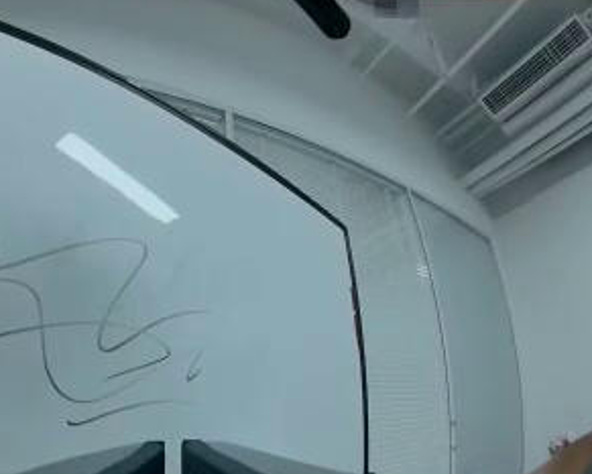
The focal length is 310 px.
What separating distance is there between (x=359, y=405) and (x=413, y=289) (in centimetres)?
100.6

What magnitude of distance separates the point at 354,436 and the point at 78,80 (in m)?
0.761

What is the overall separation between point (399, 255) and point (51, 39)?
1832 mm

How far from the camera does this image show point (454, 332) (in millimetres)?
1613

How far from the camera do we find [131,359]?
0.249 m

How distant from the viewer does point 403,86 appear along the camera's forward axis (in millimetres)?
2540

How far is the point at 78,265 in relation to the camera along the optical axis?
24.0 centimetres

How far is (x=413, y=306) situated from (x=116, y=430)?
143.6 centimetres

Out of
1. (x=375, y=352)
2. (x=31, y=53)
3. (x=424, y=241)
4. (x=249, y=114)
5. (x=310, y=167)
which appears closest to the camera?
(x=31, y=53)

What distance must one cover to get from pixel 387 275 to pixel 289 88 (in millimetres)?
1056

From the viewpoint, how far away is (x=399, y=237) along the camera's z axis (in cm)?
163.9

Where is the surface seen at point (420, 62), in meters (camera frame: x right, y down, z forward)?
(0.991, -1.302, 2.348)

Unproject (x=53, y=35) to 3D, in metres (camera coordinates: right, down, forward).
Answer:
(-0.910, -0.935, 0.956)

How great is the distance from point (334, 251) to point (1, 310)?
64.8cm

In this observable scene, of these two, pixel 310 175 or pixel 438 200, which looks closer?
pixel 310 175

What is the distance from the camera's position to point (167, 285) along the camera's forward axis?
32.1cm

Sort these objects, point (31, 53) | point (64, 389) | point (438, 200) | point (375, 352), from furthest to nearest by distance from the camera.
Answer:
point (438, 200), point (375, 352), point (31, 53), point (64, 389)

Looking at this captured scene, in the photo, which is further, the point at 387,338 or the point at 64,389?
the point at 387,338

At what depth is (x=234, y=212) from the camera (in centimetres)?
47.6

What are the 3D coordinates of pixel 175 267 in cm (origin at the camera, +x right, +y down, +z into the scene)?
(-13.8, 3.4, 34.0)

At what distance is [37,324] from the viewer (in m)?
0.187

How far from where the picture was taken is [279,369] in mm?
431

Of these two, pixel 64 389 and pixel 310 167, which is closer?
pixel 64 389
